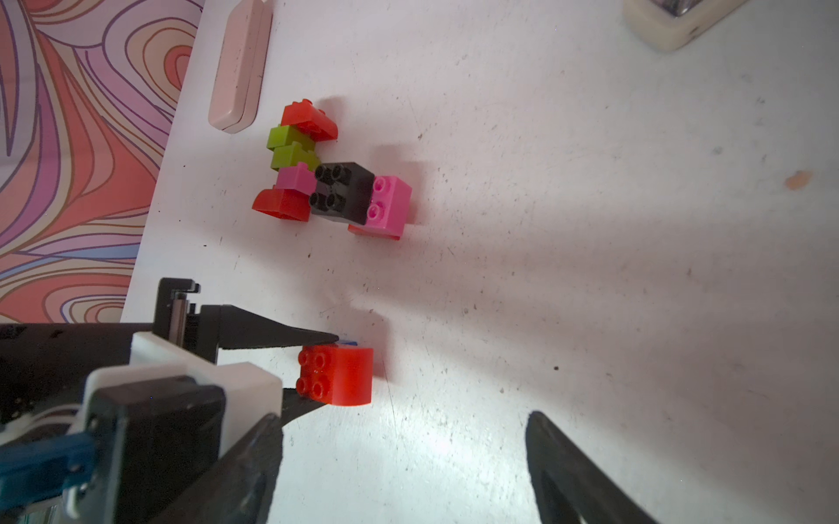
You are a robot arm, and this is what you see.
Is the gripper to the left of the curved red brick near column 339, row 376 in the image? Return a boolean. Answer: False
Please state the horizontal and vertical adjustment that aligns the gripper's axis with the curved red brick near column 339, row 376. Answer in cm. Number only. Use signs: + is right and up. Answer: [-4.3, -5.5]
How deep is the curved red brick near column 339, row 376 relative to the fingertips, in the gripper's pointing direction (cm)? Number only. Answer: 7.3
